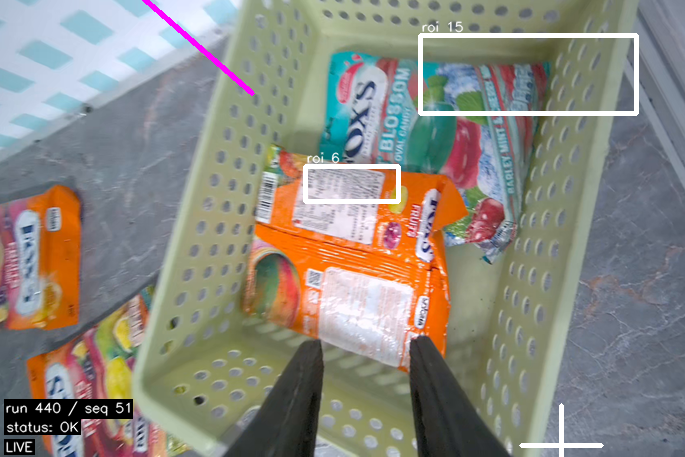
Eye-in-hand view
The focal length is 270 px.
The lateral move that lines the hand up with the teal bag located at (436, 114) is 2 inches right.
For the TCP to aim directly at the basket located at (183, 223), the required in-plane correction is 4 inches left and 0 inches up.
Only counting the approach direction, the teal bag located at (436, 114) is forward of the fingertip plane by 5 inches.
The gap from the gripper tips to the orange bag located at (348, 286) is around 4 inches.
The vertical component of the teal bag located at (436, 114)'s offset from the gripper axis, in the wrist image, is 2 inches up.
